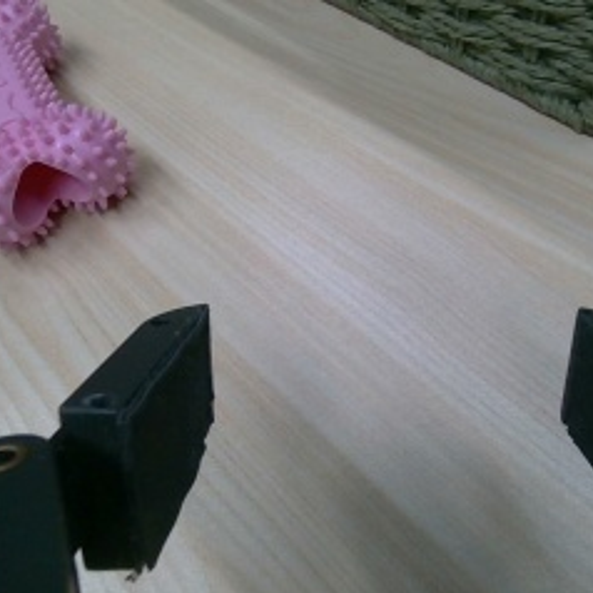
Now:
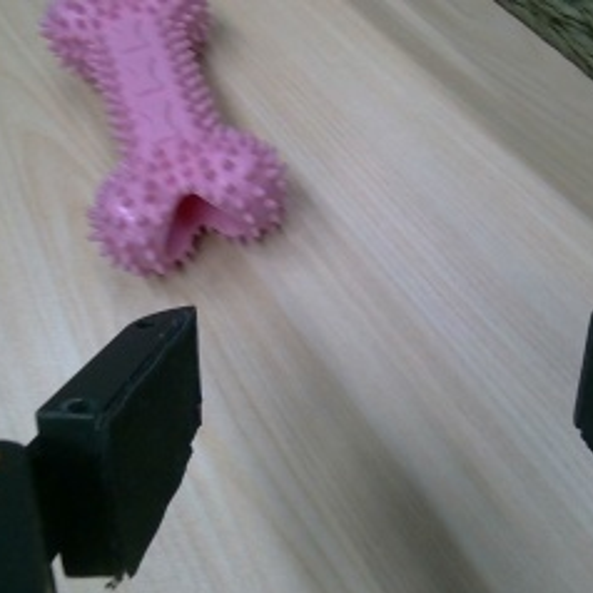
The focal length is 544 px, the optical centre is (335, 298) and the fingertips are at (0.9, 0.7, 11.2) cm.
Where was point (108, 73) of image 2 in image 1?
out of view
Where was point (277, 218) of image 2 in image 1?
[124, 178]
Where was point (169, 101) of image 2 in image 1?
[12, 92]
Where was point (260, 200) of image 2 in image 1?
[99, 158]
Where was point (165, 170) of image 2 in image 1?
[8, 145]
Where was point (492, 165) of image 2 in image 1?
[322, 117]
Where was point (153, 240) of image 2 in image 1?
[0, 204]
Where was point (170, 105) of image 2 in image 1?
[13, 95]
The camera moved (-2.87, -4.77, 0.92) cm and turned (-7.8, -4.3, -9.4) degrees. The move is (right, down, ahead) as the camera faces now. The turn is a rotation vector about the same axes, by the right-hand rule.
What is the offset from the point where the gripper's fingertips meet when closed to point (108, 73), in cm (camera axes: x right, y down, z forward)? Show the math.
Same point in image 1: out of view, so can't triangulate
Depth ≈ 17.1 cm
Right of the camera = (x - centre x) * depth / focal length = (108 - 335) * 17.1 / 544 = -7.1 cm
Down from the camera = (y - centre y) * depth / focal length = (73 - 298) * 17.1 / 544 = -7.1 cm
Offset = (right, down, depth) - fingertips = (-7.1, -7.1, 17.1) - (0.9, 0.7, 11.2) = (-8.0, -7.8, 5.9) cm
Between the fingers? no
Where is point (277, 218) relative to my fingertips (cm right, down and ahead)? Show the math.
Same point in image 1: (124, 178)
Lens distortion: small
Without the rotation = (124, 178) rotated by (7.8, 4.3, 9.4) degrees = (190, 71)
Parallax in y = 71 - 218 = -147 px
Pixels from centre = 71 - 298 = -227 px
Depth = (focal length * move down - pixels from centre * move ahead) / parallax = (544 * (-4.77) - (-227) * 0.92) / (-147) = (-2594.88 - (-208.84)) / (-147) = -2386.04 / (-147) = 16.2 cm
Right of the camera = (x - centre x) * depth / focal length = (277 - 335) * 16.2 / 544 = -1.7 cm
Down from the camera = (y - centre y) * depth / focal length = (218 - 298) * 16.2 / 544 = -2.4 cm
Offset = (right, down, depth) - fingertips = (-1.7, -2.4, 16.2) - (0.9, 0.7, 11.2) = (-2.6, -3.1, 5.0) cm
Between the fingers? no
